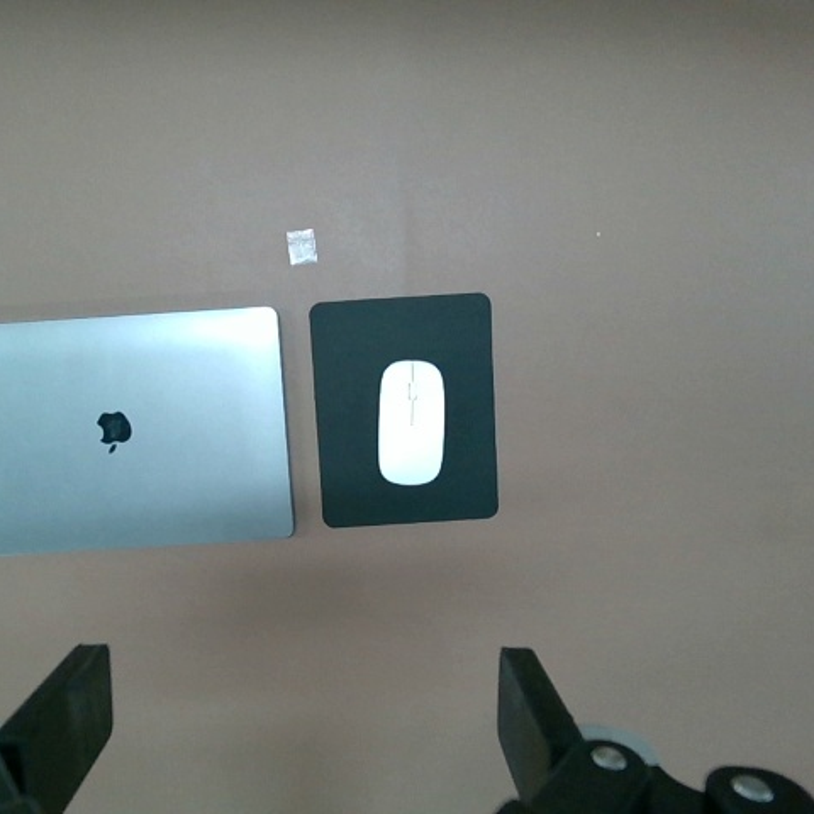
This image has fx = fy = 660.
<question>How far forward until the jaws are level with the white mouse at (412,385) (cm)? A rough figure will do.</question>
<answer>44</answer>
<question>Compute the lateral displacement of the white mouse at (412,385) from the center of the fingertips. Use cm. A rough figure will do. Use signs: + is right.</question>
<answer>7</answer>
